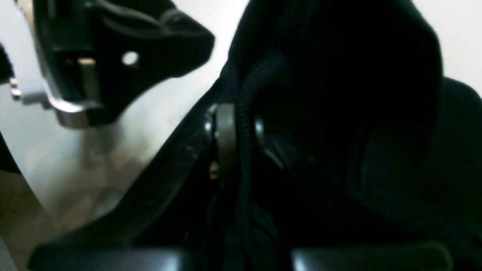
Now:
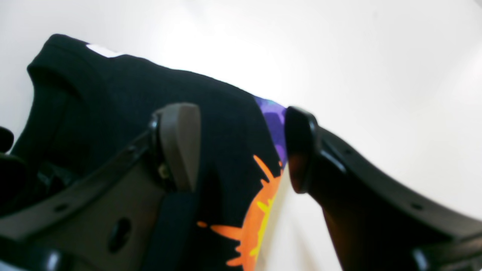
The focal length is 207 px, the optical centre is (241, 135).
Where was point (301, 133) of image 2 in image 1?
on the gripper
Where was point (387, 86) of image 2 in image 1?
out of view
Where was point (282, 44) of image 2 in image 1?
[444, 16]
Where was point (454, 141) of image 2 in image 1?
out of view
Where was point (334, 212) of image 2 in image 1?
on the gripper
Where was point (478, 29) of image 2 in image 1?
out of view
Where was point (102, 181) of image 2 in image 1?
on the gripper
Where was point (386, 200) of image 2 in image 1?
on the gripper
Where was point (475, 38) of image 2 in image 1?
out of view
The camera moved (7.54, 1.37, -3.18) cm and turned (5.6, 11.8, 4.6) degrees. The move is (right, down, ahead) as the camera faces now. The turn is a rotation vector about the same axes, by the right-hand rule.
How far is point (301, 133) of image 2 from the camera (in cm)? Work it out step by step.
Same point in image 1: it moves with the camera, so can't triangulate
Estimated depth ≈ 9.2 cm
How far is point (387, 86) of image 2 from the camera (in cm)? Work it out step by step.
Same point in image 1: out of view, so can't triangulate
Estimated depth ≈ 23.2 cm
